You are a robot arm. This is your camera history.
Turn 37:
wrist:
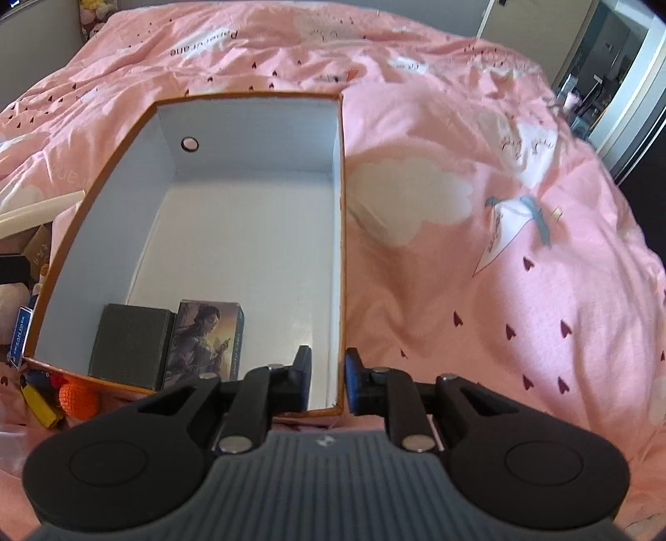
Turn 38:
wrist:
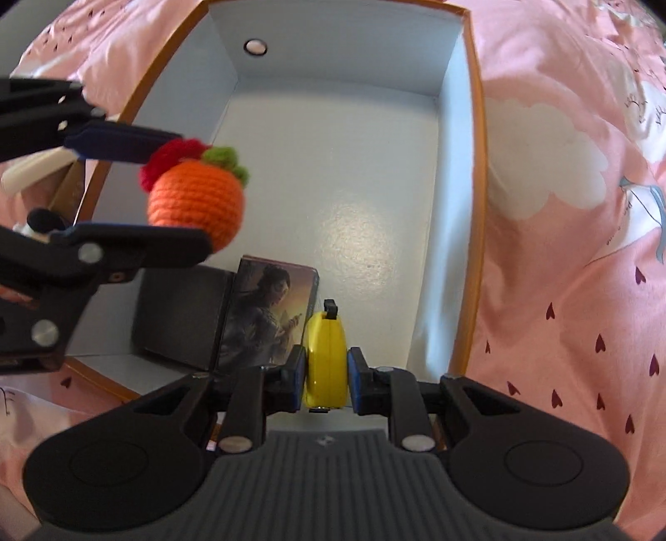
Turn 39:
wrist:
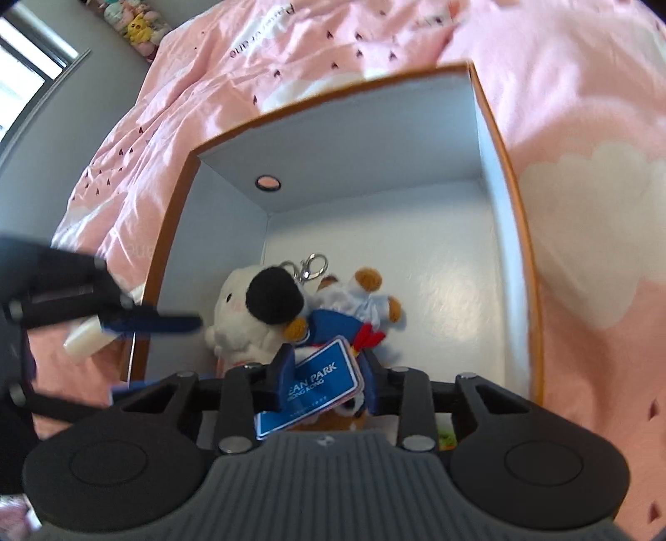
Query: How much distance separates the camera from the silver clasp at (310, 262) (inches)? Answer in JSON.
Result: {"result_in": 10.7}
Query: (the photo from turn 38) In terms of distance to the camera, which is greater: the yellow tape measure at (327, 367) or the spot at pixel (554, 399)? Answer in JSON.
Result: {"result": "spot at pixel (554, 399)"}
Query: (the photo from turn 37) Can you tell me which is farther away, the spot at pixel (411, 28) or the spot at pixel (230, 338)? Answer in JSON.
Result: {"result": "spot at pixel (411, 28)"}
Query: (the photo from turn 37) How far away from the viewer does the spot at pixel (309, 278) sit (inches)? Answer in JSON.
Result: {"result_in": 12.2}
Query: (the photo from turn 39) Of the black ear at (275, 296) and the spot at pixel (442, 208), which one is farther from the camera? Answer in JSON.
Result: {"result": "spot at pixel (442, 208)"}
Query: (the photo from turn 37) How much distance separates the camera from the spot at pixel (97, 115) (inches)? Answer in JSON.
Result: {"result_in": 13.2}
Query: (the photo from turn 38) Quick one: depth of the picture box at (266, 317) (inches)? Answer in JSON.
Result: {"result_in": 8.4}
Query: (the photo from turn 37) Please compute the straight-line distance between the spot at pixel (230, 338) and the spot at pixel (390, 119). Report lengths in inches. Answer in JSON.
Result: {"result_in": 13.0}
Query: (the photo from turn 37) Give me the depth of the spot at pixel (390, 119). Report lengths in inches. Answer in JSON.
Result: {"result_in": 14.5}
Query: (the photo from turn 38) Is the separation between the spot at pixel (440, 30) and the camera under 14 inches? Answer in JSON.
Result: {"result": true}
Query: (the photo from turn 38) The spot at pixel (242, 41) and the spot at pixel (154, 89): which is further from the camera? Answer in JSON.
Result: {"result": "spot at pixel (242, 41)"}
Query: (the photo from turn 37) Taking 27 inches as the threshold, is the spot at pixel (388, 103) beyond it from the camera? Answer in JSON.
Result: {"result": false}
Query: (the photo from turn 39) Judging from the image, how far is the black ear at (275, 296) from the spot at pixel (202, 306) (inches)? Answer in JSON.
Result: {"result_in": 3.3}
